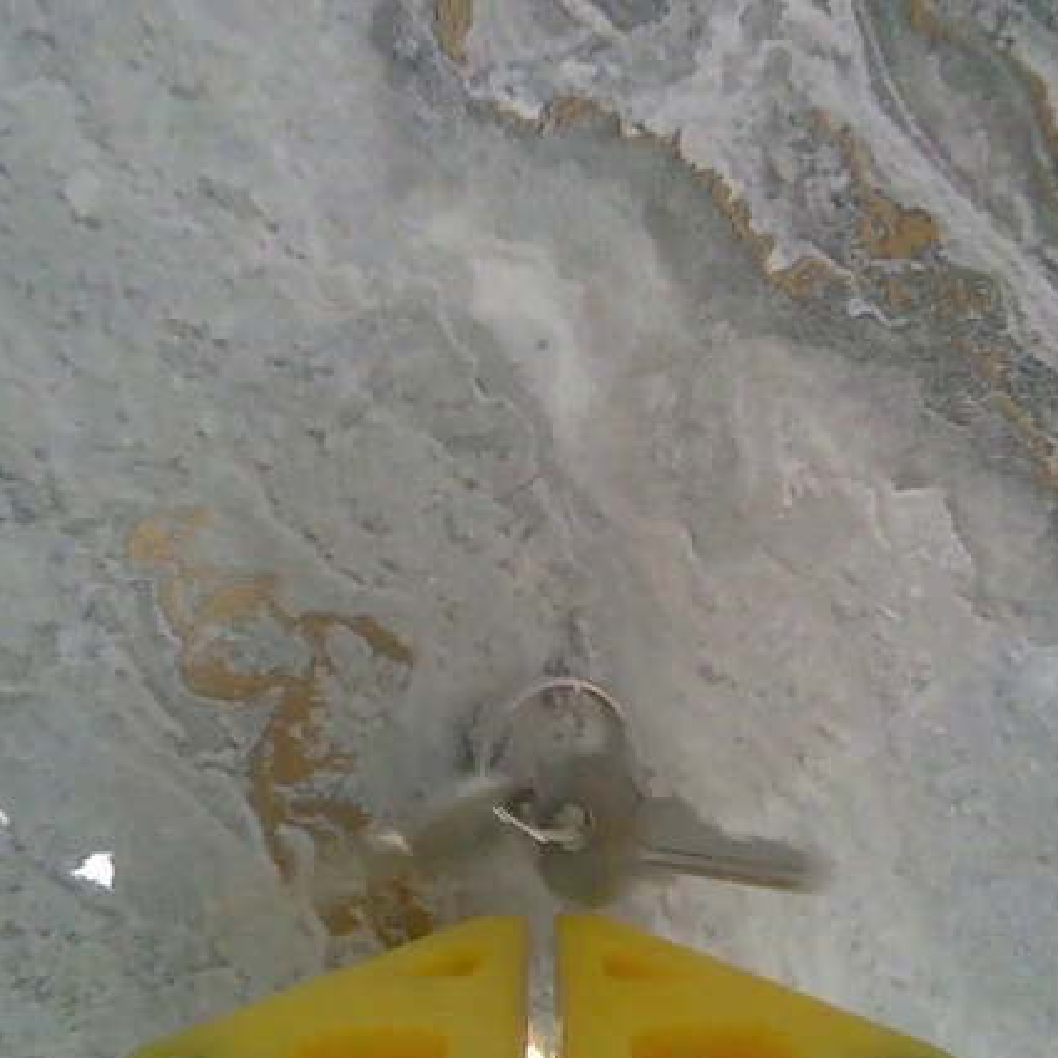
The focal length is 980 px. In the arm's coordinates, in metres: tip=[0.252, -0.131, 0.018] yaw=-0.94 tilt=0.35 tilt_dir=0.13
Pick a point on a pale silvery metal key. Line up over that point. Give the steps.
Pale silvery metal key: at (588, 825)
Going straight down, the gripper lands at: (528, 938)
Offset right in the picture ≈ 0.006 m
Offset up in the picture ≈ 0.012 m
Picture right, in the arm's axes = (cos(yaw), sin(yaw)) = (cos(-0.94), sin(-0.94)) = (0.590, -0.808)
Picture up, in the arm's axes = (-sin(yaw), cos(yaw)) = (0.808, 0.590)
Move = offset right · picture right + offset up · picture up = 0.006 · (0.590, -0.808) + 0.012 · (0.808, 0.590) = (0.013, 0.002) m
New position = tip + move = (0.252, -0.131) + (0.013, 0.002) = (0.265, -0.129) m
Distance to move = √(0.013² + 0.002²) = 0.013 m
Lined up already (within 0.02 m)? 0.013 < 0.02, so yes
